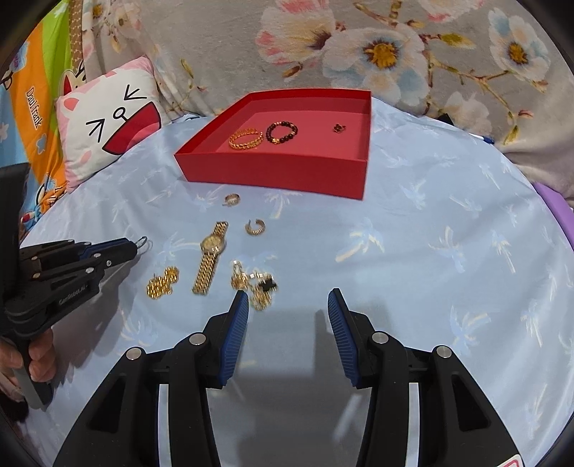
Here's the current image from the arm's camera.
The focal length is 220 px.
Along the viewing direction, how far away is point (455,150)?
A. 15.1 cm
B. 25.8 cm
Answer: B. 25.8 cm
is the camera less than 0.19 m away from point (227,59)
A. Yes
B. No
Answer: B. No
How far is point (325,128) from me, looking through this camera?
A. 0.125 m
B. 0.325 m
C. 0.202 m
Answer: B. 0.325 m
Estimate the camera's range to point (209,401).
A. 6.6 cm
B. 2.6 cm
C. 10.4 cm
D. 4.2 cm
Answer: C. 10.4 cm
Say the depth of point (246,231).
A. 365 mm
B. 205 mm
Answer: B. 205 mm
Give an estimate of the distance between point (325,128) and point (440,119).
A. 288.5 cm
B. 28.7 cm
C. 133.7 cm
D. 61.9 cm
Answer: B. 28.7 cm
